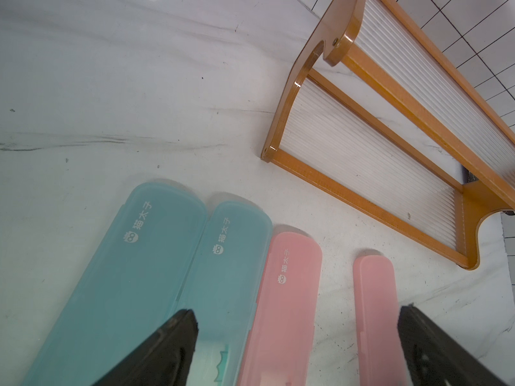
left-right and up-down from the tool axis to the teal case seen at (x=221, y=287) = Left by 0.07 m, down by 0.09 m
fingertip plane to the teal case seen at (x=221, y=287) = 0.10 m
